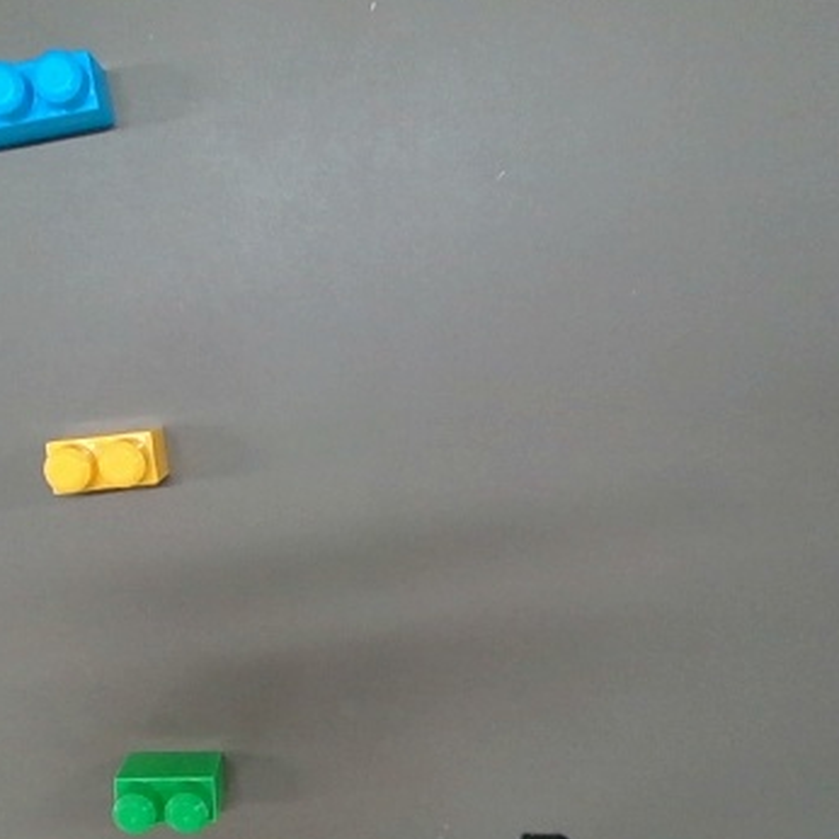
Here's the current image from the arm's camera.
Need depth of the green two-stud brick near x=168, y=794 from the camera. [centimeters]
It's 57.6 centimeters away.
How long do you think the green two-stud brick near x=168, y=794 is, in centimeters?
around 6.8 centimeters
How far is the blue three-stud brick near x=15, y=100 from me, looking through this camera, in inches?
19.8 inches from the camera.
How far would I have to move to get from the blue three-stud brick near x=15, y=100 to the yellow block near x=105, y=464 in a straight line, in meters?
That's roughly 0.202 meters.
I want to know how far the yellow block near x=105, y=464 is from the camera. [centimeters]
Roughly 53.7 centimeters from the viewpoint.
